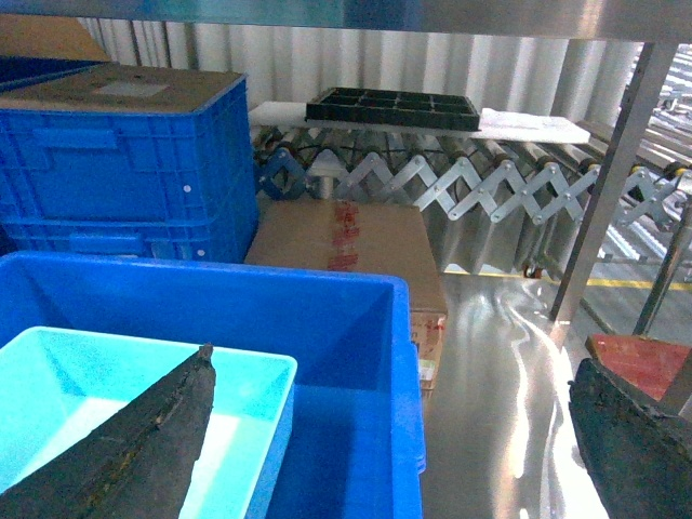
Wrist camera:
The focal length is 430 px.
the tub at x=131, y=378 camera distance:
52.2 cm.
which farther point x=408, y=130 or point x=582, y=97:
Point x=582, y=97.
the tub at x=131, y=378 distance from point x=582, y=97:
163.4 cm.
